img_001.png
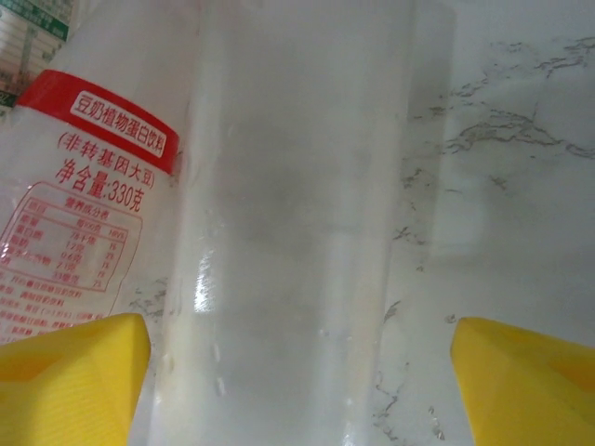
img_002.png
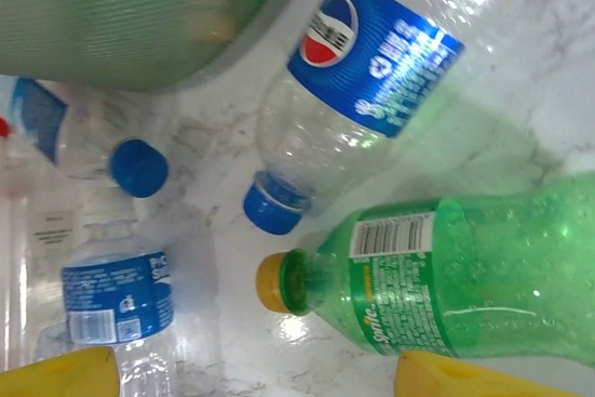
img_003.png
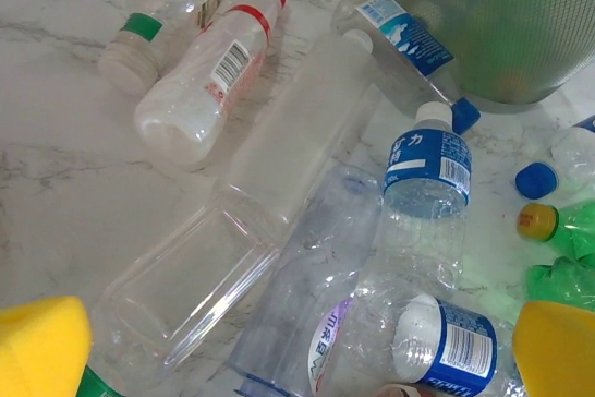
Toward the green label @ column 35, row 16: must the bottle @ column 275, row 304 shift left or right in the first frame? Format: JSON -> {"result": "left"}
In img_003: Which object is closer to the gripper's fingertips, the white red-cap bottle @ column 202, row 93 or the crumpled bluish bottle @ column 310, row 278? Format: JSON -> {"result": "crumpled bluish bottle"}
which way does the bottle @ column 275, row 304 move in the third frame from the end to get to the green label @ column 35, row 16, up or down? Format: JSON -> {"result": "up"}
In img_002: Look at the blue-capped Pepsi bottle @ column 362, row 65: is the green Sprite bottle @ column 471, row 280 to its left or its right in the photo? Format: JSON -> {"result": "right"}
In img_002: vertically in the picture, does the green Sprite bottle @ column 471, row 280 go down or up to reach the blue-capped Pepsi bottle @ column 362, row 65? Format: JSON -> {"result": "up"}
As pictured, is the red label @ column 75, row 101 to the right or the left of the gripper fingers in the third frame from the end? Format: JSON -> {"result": "left"}
